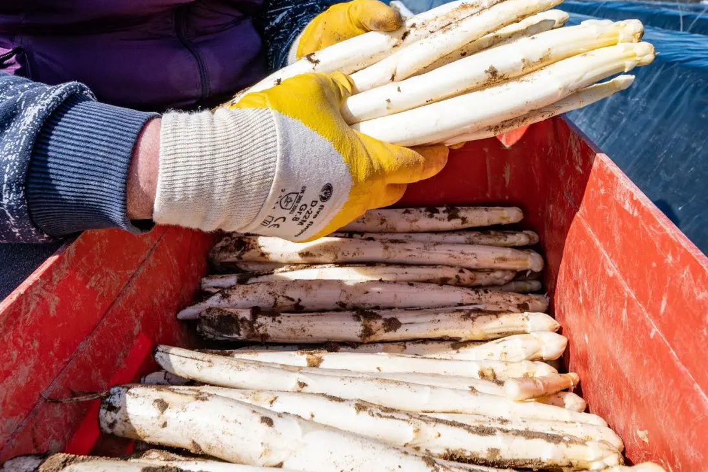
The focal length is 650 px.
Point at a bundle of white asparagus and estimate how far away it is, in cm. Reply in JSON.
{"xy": [476, 69], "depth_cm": 38.0}
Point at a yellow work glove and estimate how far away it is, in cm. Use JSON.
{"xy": [281, 165], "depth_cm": 32.6}
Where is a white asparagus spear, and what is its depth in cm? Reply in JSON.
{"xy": [353, 389], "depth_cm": 35.1}
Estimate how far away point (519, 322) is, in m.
0.434
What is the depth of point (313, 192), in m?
0.344
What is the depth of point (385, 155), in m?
0.376
